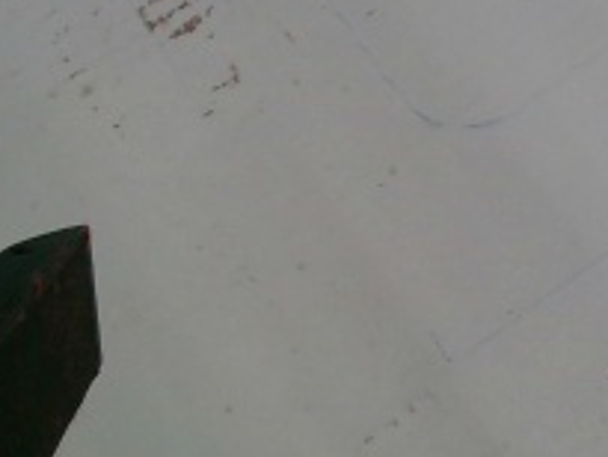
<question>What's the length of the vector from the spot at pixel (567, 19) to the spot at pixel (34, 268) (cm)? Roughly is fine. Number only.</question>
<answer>30</answer>
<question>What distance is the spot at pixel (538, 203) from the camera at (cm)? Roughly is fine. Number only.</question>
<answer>29</answer>
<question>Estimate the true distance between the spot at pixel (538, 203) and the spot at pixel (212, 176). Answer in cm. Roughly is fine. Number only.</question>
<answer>15</answer>
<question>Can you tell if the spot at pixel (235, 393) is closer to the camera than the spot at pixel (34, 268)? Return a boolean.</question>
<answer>false</answer>
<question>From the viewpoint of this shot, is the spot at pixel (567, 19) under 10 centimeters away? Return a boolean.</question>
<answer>false</answer>
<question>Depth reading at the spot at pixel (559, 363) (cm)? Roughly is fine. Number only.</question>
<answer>27</answer>
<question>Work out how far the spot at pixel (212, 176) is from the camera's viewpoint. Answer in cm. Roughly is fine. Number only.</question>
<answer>30</answer>
